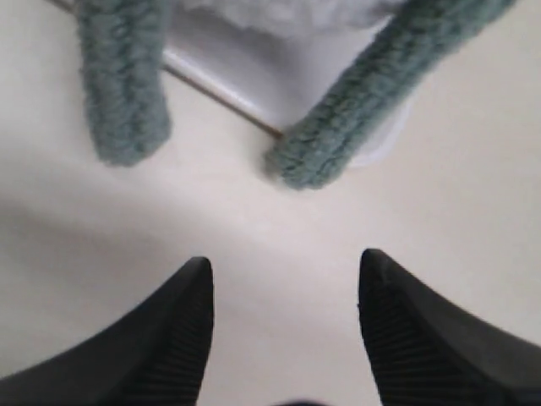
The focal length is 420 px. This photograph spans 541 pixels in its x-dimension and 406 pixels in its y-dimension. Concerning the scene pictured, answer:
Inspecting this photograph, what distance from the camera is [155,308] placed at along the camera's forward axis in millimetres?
86

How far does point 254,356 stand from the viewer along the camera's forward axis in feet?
0.707

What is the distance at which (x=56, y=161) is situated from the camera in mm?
169

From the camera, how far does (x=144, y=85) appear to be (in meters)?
0.137

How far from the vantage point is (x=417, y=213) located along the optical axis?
0.257 meters

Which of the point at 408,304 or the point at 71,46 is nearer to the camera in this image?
the point at 408,304

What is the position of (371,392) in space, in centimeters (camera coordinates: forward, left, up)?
(25.2, -6.1, -12.4)

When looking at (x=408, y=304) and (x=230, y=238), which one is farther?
(x=230, y=238)

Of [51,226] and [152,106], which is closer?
[152,106]

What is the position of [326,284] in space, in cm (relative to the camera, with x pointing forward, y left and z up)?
(23.2, -3.2, -5.5)

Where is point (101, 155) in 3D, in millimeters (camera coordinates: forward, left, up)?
(162, 65, 12)

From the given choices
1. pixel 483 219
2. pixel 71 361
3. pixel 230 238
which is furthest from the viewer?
pixel 483 219

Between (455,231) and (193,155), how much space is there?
7.10 inches

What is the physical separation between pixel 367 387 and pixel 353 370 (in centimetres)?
1.7

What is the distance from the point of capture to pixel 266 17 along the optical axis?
5.20 inches

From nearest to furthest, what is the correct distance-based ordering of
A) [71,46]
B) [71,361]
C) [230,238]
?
1. [71,361]
2. [71,46]
3. [230,238]

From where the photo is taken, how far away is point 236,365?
0.212m

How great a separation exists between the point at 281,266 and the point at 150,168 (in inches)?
3.34

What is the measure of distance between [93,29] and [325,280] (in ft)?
0.553

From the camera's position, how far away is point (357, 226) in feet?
0.780

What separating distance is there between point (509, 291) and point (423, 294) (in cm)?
26.0

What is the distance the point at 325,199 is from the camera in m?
0.226

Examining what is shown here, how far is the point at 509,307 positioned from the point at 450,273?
0.069 m
